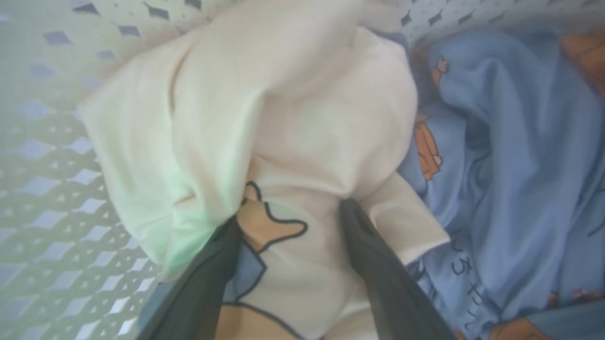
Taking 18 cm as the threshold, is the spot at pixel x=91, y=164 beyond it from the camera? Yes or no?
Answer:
no
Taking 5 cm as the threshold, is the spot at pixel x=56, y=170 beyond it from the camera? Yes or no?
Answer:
yes
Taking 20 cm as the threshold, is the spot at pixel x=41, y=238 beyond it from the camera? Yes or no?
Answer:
no
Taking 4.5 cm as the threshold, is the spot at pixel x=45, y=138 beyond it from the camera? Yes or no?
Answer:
yes
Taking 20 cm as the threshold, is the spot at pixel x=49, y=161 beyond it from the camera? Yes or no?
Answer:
no
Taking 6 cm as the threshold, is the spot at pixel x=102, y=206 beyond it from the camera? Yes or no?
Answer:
yes
